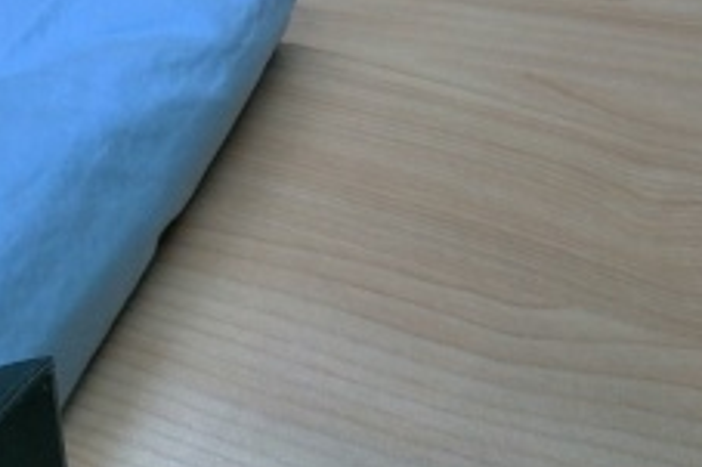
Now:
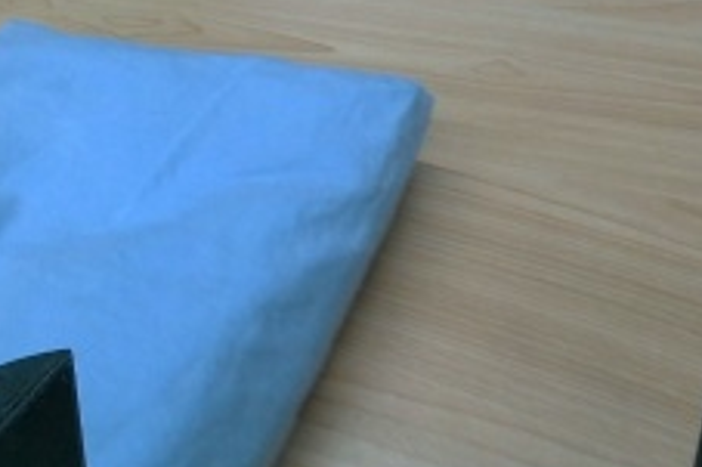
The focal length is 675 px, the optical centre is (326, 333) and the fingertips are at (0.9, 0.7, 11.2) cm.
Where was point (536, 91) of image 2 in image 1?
out of view
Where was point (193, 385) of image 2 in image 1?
[37, 194]
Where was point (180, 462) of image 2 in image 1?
[22, 259]
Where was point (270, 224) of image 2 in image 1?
[126, 71]
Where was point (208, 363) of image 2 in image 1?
[54, 176]
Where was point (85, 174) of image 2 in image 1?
out of view
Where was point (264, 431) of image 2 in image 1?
[113, 246]
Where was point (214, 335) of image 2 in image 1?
[62, 154]
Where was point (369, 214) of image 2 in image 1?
[228, 65]
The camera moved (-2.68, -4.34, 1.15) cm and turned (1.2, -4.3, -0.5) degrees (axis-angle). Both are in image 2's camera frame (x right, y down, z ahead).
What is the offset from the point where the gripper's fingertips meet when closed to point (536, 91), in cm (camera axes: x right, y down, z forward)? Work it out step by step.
In image 1: out of view, so can't triangulate
Depth ≈ 26.6 cm
Right of the camera = (x - centre x) · depth / focal length = (536 - 326) · 26.6 / 675 = 8.3 cm
Down from the camera = (y - centre y) · depth / focal length = (91 - 333) · 26.6 / 675 = -9.5 cm
From the fingertips = (right, down, depth) - fingertips = (8.3, -9.5, 26.6) - (0.9, 0.7, 11.2) = (7.4, -10.2, 15.4) cm
Would closing now pinch that exact spot? no
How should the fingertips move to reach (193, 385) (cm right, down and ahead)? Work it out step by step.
In image 1: (37, 194)
Lens distortion: small
With the camera's turn undone = (37, 194) rotated by (-1.2, 4.3, 0.5) degrees = (97, 210)
Shift in y = 210 - 385 = -175 px
Pixels from centre = 210 - 333 = -123 px
Depth = (focal length · move down - pixels from centre · move ahead) / shift = (675 · (-4.34) - (-123) · 1.15) / (-175) = (-2929.5 - (-141.45)) / (-175) = -2788.05 / (-175) = 15.9 cm
Right of the camera = (x - centre x) · depth / focal length = (193 - 326) · 15.9 / 675 = -3.1 cm
Down from the camera = (y - centre y) · depth / focal length = (385 - 333) · 15.9 / 675 = 1.2 cm
From the fingertips = (right, down, depth) - fingertips = (-3.1, 1.2, 15.9) - (0.9, 0.7, 11.2) = (-4.0, 0.5, 4.7) cm
Would closing now pinch that exact spot? no
